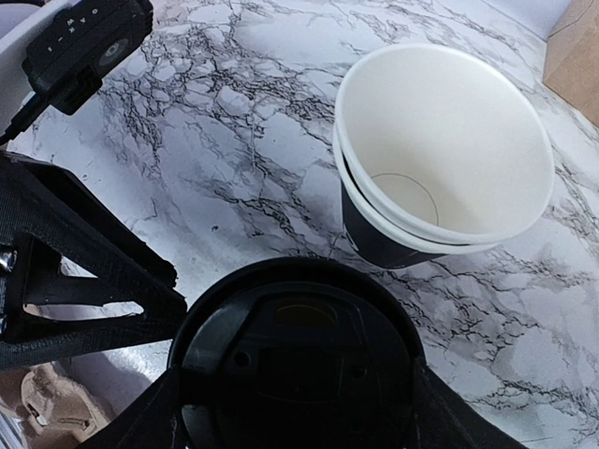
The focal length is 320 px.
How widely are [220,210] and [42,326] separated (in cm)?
16.2

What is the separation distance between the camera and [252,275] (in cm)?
10.6

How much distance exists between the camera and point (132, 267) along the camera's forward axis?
9.2cm

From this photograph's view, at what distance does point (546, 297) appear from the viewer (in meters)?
0.20

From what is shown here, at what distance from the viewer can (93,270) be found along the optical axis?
3.30 inches

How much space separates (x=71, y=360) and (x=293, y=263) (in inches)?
8.97

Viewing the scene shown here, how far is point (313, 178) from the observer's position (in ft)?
0.78

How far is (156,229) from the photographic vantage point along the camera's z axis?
0.766 feet

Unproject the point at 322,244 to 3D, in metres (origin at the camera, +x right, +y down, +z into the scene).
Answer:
(0.021, 0.016, 0.222)

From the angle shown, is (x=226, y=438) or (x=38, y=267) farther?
(x=38, y=267)

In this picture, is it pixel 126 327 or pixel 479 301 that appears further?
pixel 479 301

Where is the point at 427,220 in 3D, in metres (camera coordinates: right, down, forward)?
(0.089, -0.001, 0.200)

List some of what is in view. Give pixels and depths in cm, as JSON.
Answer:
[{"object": "black lid", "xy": [295, 360], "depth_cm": 8.7}, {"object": "open cup", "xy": [441, 140], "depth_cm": 15.7}]

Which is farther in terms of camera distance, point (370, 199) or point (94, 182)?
point (94, 182)

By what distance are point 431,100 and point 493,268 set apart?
14.5 cm

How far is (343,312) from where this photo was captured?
0.297 feet

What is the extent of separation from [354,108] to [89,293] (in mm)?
142

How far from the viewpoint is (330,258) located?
219 mm
